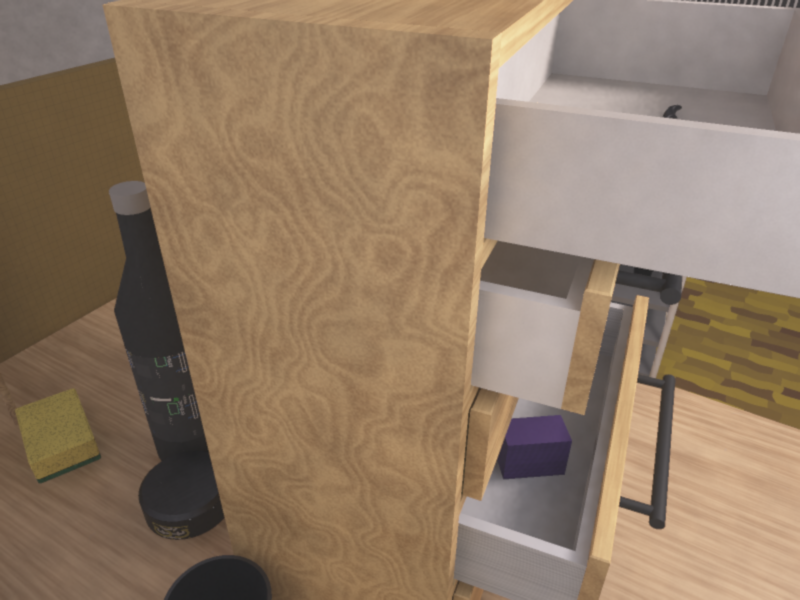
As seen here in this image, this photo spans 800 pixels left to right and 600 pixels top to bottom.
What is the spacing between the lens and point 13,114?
80.8 centimetres

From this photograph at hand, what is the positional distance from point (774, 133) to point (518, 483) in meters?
0.356

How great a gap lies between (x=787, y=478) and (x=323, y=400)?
0.547 m

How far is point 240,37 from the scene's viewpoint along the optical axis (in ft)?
0.867

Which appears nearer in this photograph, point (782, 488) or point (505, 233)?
point (505, 233)

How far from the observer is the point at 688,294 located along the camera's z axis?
8.152ft

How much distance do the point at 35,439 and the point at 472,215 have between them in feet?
1.937

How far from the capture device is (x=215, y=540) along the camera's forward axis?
1.944 ft

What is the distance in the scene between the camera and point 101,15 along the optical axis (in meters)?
2.576

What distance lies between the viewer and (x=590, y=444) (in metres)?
0.550

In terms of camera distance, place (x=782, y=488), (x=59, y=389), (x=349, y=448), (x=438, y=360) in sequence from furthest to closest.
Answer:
(x=59, y=389) > (x=782, y=488) > (x=349, y=448) > (x=438, y=360)

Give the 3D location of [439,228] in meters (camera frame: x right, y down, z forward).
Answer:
(0.017, -0.031, 0.276)

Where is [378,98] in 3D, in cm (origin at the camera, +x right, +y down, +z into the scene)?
(-0.9, -8.1, 25.5)

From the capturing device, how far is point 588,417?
1.895ft

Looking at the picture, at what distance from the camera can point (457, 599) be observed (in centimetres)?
45.7

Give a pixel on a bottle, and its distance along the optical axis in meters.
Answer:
(153,329), 0.562 meters

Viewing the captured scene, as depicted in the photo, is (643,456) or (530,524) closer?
(530,524)

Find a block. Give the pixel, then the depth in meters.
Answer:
[535, 447], 0.500 meters

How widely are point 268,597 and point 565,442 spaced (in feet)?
0.835
